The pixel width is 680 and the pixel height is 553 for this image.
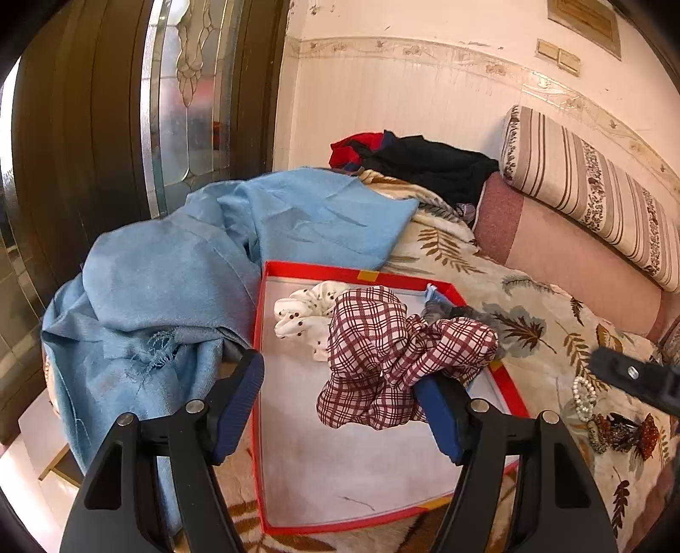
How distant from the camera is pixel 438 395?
78 millimetres

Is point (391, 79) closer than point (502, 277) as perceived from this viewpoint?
No

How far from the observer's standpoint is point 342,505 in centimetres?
14.0

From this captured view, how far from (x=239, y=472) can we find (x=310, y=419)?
2.97 inches

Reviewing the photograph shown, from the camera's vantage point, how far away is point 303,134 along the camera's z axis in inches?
39.67

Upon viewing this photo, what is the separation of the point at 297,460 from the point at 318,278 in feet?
0.67

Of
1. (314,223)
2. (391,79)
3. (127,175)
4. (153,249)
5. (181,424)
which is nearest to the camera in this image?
(181,424)

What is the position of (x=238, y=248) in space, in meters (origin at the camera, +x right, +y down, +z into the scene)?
(-0.126, -0.046, 0.311)

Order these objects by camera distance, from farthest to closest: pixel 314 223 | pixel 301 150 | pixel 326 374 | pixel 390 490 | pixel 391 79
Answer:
pixel 301 150, pixel 391 79, pixel 314 223, pixel 326 374, pixel 390 490

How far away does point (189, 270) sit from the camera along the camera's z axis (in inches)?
9.79

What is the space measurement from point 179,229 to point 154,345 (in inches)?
8.47

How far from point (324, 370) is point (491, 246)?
55.5 cm

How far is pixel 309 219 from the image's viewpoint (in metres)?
0.48

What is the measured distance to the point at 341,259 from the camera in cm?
38.6

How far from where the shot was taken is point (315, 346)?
0.21 m

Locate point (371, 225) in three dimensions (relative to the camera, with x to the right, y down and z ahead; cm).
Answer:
(6.6, -11.7, 50.3)

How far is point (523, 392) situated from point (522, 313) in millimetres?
182

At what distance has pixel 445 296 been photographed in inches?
14.18

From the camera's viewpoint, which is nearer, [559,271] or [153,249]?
[153,249]

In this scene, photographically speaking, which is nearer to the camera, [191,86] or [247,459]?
[247,459]

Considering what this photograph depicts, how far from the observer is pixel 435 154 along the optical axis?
2.181 ft

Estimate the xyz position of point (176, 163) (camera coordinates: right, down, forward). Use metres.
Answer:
(-0.536, -0.401, 0.676)

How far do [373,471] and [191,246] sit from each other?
12.11 inches
